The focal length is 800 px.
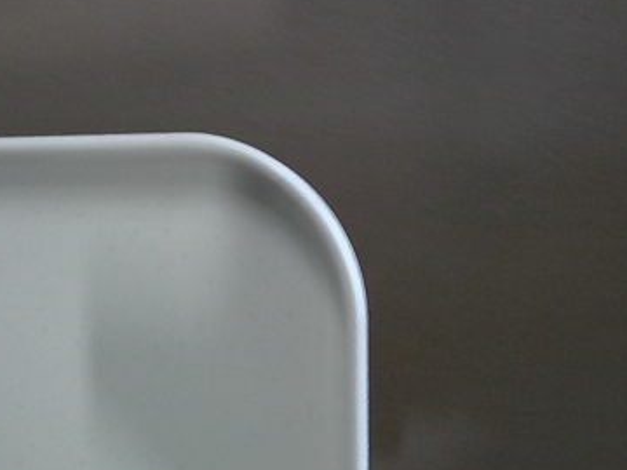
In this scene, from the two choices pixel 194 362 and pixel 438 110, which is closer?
pixel 194 362

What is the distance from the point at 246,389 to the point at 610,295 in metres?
0.098

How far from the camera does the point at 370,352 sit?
0.732 ft

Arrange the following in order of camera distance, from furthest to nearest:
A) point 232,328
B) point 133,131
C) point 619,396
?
1. point 133,131
2. point 619,396
3. point 232,328

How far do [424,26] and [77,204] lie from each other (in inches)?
4.08

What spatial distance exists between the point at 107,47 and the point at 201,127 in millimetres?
38

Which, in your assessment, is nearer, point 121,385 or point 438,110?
point 121,385

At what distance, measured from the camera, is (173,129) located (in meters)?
0.232

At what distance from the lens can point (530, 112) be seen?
21.5cm

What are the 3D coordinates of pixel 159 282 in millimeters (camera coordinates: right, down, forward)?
(-37, 12, 194)

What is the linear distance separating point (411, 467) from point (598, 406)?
0.052 metres

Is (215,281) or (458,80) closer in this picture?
(215,281)

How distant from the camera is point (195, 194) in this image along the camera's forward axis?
0.643 ft

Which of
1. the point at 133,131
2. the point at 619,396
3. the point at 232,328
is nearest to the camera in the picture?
the point at 232,328

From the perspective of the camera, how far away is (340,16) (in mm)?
223

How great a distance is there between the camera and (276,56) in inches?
8.90

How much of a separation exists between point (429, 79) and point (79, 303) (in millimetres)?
109

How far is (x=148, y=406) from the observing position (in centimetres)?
19.3

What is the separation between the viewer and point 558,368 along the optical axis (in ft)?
0.708

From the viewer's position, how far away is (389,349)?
22.3cm

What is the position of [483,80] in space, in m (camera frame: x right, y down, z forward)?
(0.046, -0.042, 0.217)

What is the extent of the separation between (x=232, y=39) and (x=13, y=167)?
7.1 centimetres

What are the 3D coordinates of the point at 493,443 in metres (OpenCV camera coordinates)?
(0.048, 0.056, 0.219)
